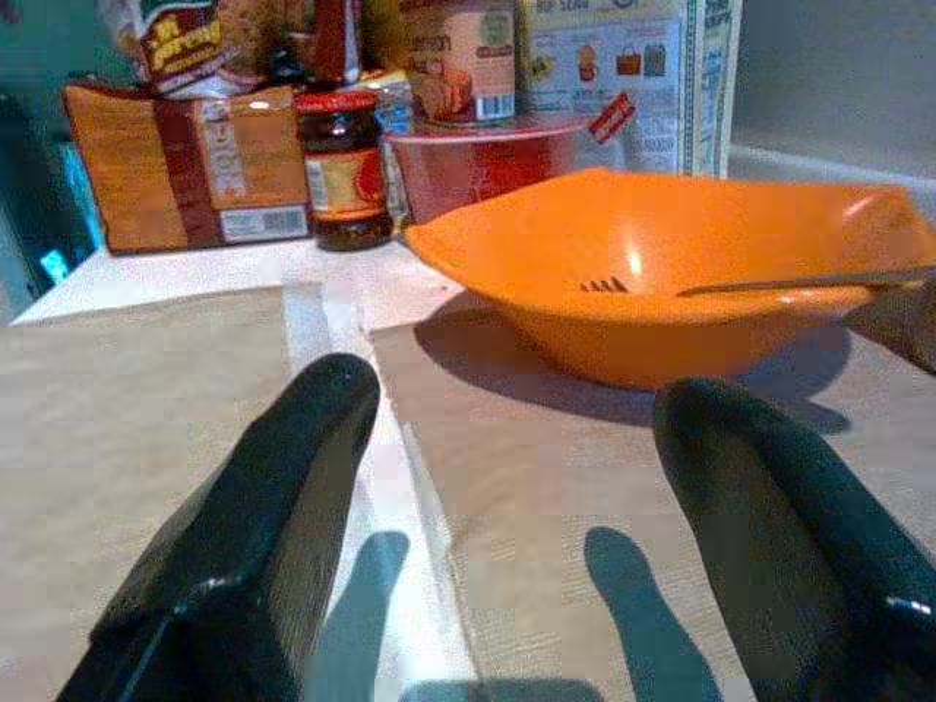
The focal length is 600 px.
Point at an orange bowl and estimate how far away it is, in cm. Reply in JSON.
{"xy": [673, 271], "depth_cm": 30.3}
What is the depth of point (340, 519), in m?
0.088
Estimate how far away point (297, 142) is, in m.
0.435
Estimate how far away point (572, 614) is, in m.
0.145
